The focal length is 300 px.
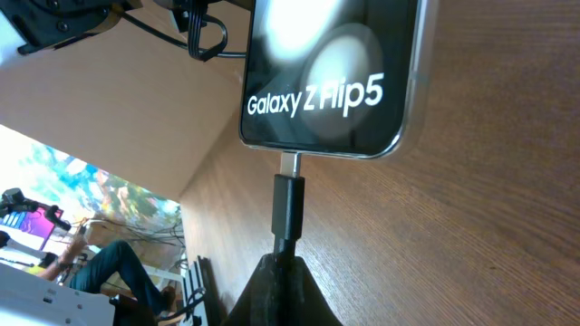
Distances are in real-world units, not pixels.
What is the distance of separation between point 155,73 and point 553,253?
2.575 feet

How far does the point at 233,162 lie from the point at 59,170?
210.5cm

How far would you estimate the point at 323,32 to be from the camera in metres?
0.080

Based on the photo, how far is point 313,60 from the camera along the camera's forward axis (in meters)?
0.082

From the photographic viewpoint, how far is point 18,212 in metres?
1.924

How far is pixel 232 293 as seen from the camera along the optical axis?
0.451 m

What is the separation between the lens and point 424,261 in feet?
0.846

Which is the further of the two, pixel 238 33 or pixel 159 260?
pixel 159 260

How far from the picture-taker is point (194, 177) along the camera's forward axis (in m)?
0.841

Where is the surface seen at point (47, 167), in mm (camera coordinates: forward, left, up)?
(2083, 1716, -35)

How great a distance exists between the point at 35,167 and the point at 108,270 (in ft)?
3.591

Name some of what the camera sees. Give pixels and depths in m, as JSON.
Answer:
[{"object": "phone", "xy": [335, 73], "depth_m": 0.075}]

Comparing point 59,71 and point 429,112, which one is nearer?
point 429,112

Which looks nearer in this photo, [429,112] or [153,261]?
[429,112]

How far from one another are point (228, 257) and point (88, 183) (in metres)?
2.223

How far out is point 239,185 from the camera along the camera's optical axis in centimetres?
60.3

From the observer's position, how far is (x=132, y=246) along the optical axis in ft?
7.449

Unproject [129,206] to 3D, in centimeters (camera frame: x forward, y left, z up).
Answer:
(237.5, 128.4, -35.6)
